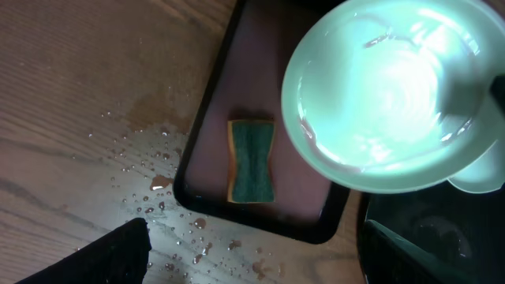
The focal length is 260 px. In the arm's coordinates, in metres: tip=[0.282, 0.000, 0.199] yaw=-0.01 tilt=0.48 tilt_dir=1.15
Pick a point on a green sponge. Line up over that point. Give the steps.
Green sponge: at (249, 132)
Going straight down, the gripper lands at: (216, 167)
Error right in the picture ≈ 0.034 m
Error up in the picture ≈ 0.041 m
Picture right, in the arm's axes = (cos(yaw), sin(yaw)) = (cos(-0.01), sin(-0.01)) = (1.000, -0.010)
Picture up, in the arm's axes = (-sin(yaw), cos(yaw)) = (0.010, 1.000)
Move = error right × picture right + error up × picture up = 0.034 × (1.000, -0.010) + 0.041 × (0.010, 1.000) = (0.034, 0.041) m
Goal = tip + move = (0.282, 0.000) + (0.034, 0.041) = (0.316, 0.041) m
Length of the move = √(0.034² + 0.041²) = 0.053 m
Lined up before moving (within 0.02 m)? 0.053 ≥ 0.02, so no
